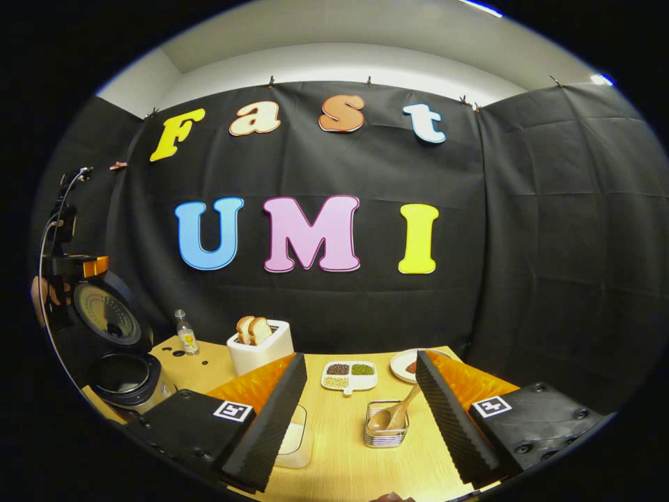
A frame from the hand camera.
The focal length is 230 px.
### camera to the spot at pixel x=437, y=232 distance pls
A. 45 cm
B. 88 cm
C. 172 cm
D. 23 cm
B

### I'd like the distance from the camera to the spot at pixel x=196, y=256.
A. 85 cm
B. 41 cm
A

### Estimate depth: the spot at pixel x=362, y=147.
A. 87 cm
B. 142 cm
A

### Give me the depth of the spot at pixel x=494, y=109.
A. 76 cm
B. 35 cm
A

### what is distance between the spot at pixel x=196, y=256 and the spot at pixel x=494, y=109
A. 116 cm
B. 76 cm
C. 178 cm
C

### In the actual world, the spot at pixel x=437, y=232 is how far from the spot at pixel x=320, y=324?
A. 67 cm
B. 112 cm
A

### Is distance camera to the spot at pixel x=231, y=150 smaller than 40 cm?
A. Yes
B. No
B

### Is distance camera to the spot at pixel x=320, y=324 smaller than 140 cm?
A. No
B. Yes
B

